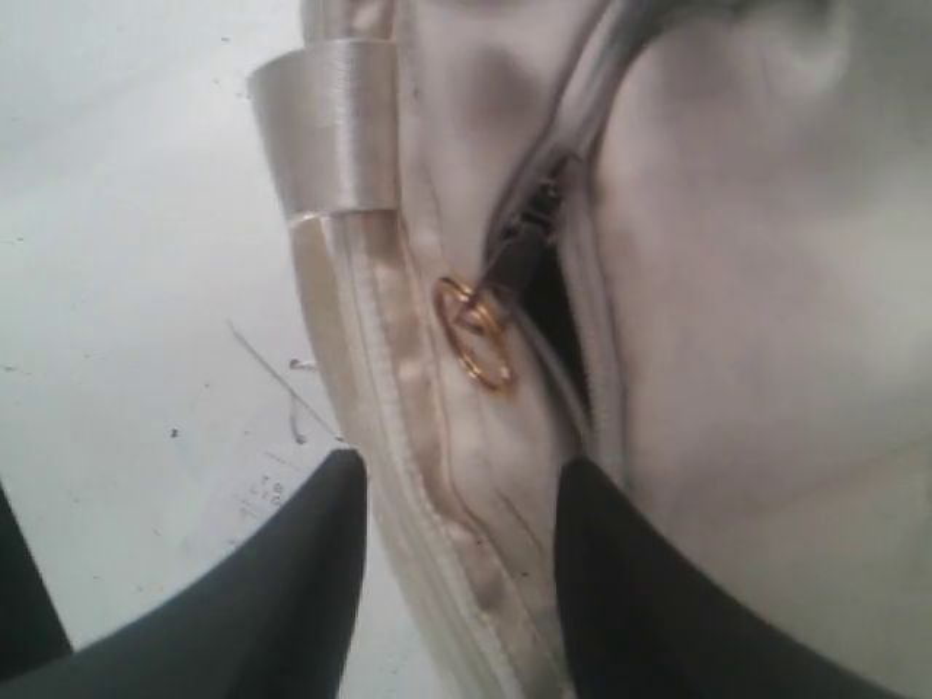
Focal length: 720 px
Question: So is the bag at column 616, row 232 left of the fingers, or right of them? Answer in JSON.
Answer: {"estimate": "right"}

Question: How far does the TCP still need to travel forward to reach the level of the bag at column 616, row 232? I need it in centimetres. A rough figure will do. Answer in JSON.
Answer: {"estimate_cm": 4}

